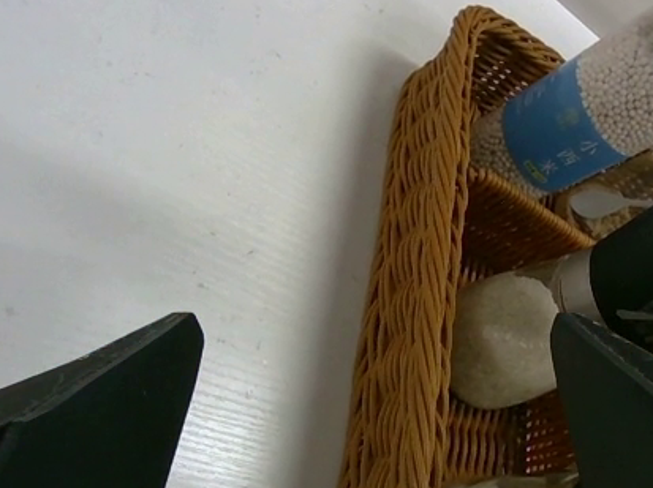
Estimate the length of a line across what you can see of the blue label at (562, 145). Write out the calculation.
Actual span ≈ 5.6 cm
Edges: (532, 86), (580, 180)
Span in pixels = √((580 - 532)² + (180 - 86)²) = 106 px
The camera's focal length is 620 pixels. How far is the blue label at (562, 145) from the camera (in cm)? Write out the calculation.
Depth = focal length · actual span / span in pixels = 620 · 5.6 / 106 = 32.8 cm
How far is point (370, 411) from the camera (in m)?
0.25
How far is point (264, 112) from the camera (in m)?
0.30
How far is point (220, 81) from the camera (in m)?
0.29
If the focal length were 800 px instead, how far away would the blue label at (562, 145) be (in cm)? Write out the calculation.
Depth = focal length · actual span / span in pixels = 800 · 5.6 / 106 = 42.3 cm
